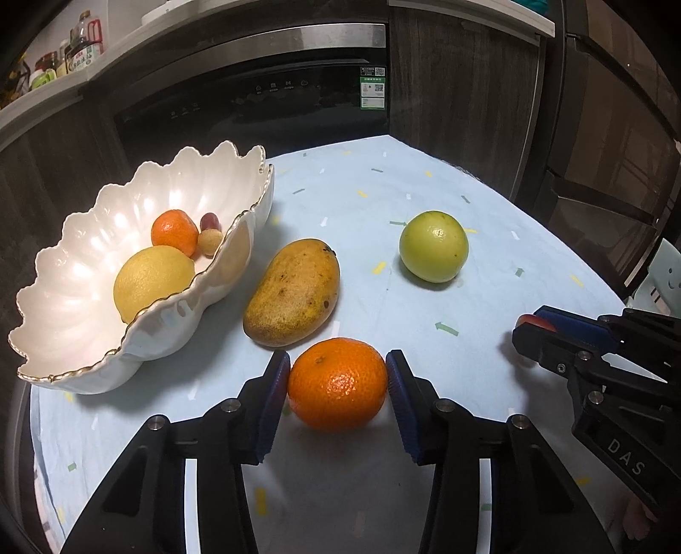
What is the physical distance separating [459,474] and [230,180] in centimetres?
27.3

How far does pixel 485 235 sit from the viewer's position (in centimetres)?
20.7

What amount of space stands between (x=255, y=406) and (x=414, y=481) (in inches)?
3.37

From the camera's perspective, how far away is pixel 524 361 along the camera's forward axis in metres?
0.130

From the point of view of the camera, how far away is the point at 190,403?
0.420 ft

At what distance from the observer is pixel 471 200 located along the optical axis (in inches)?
9.58

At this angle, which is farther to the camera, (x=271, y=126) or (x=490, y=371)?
(x=271, y=126)

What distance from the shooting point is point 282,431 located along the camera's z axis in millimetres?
119

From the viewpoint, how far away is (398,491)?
95mm

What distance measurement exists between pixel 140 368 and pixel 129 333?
8.8 cm

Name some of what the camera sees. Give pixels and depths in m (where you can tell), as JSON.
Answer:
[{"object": "orange tangerine", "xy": [337, 384], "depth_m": 0.100}, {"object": "white scalloped bowl", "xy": [77, 354]}, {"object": "pale blue tablecloth", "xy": [426, 192], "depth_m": 0.257}, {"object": "yellow citrus", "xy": [151, 279], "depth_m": 0.122}, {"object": "mango", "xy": [294, 292], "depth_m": 0.141}, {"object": "green round fruit", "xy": [433, 246], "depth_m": 0.151}]

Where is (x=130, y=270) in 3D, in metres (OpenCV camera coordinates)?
(-0.123, -0.012, 0.119)

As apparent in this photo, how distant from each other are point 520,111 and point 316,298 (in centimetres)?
56.7

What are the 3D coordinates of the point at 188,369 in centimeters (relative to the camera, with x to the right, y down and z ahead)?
(-9.5, 5.0, 14.2)

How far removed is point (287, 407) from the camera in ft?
0.419

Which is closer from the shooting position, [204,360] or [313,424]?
[313,424]

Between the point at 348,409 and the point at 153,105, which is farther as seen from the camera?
the point at 153,105

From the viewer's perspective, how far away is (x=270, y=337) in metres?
0.137
